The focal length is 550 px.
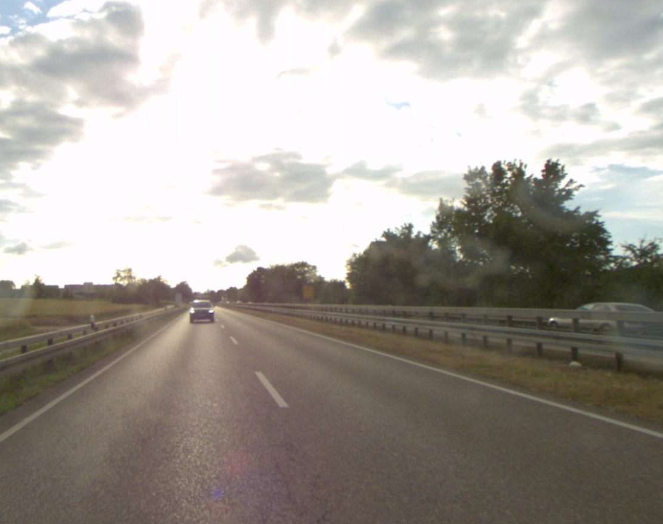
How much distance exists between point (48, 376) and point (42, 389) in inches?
96.6

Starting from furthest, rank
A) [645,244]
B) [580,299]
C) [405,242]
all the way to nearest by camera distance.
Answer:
[405,242] → [580,299] → [645,244]

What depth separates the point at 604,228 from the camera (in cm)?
3654

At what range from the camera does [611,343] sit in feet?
40.0

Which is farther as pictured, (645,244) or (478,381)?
(645,244)

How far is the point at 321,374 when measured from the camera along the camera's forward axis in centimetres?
1182

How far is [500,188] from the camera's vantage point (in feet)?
139

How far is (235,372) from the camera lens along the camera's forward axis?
12084 mm

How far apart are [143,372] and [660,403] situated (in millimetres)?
9571

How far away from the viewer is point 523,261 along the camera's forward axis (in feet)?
118

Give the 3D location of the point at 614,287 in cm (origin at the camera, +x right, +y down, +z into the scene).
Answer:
(1372, 149, 3203)

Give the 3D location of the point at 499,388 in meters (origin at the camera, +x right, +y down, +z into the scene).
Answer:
(2.75, 2.25, 10.29)

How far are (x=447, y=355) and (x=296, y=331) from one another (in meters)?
11.9

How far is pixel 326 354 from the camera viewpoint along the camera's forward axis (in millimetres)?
15892

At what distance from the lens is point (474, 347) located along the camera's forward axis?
60.4 feet

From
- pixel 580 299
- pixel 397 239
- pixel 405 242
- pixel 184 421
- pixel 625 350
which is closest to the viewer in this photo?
pixel 184 421

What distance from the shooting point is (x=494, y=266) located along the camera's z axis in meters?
41.4

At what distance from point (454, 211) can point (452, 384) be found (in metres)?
38.1

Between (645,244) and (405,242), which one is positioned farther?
(405,242)

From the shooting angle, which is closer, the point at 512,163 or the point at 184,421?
the point at 184,421

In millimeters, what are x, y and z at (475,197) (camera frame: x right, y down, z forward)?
(8960, -4165, 40557)

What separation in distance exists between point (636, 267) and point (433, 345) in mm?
16738

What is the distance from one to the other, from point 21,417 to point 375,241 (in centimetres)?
5840
